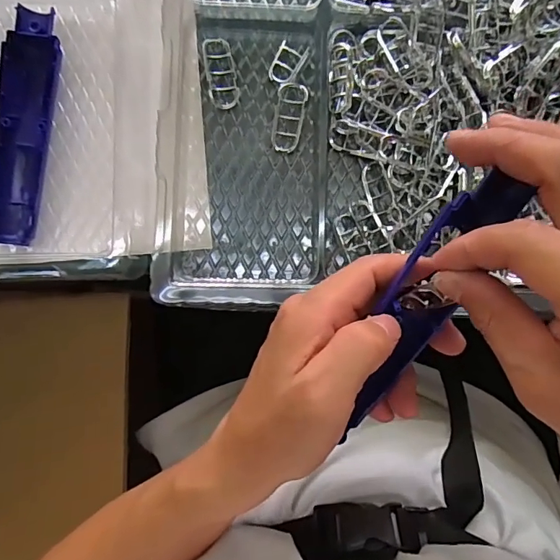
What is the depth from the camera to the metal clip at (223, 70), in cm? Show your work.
Opposite edges: (213, 38), (227, 110)
True size across the view: about 5.5 cm
Size in the image = sqrt((227 - 213)^2 + (110 - 38)^2) = 73 px
Focal length: about 460 px
Depth = focal length * true size / size in the image = 460 * 5.5 / 73 = 34.7 cm
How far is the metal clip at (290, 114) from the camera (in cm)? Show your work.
Opposite edges: (295, 82), (281, 153)
True size across the view: about 5.4 cm
Size in the image = sqrt((295 - 281)^2 + (153 - 82)^2) = 72 px
Depth = focal length * true size / size in the image = 460 * 5.4 / 72 = 34.5 cm
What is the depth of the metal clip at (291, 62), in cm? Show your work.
Opposite edges: (300, 47), (283, 84)
True size across the view: about 3.1 cm
Size in the image = sqrt((300 - 283)^2 + (84 - 47)^2) = 41 px
Depth = focal length * true size / size in the image = 460 * 3.1 / 41 = 34.8 cm
